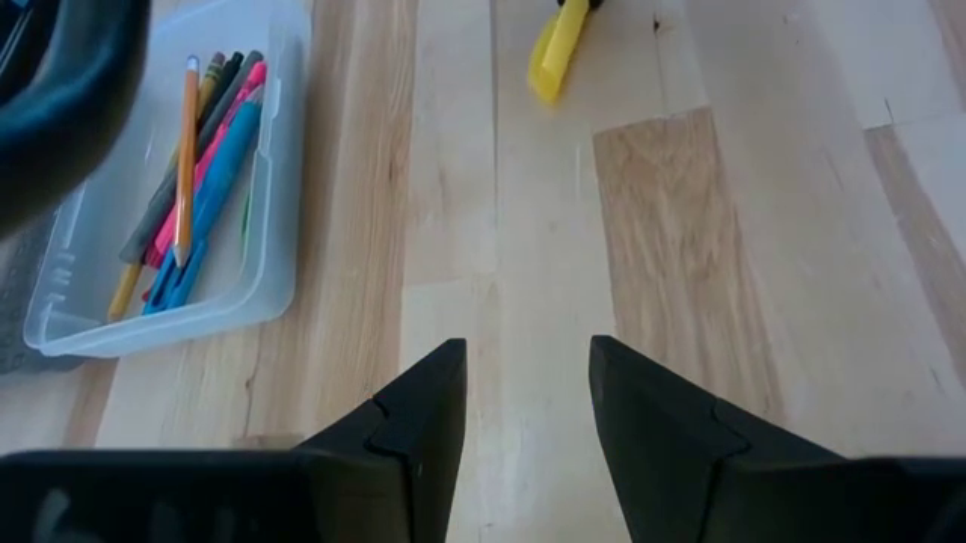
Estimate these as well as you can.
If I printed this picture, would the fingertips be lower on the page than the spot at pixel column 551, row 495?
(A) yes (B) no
(B) no

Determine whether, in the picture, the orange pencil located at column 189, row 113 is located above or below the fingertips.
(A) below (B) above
(B) above

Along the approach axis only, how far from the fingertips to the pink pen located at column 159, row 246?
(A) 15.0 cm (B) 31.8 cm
(A) 15.0 cm

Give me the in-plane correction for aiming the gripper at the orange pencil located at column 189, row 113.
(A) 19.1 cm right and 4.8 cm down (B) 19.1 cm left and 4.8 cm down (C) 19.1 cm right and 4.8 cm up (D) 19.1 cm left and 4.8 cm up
(D) 19.1 cm left and 4.8 cm up

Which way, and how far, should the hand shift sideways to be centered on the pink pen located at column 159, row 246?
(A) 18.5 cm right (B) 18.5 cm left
(B) 18.5 cm left

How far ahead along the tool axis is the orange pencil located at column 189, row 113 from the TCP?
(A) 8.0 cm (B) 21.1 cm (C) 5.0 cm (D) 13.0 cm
(B) 21.1 cm

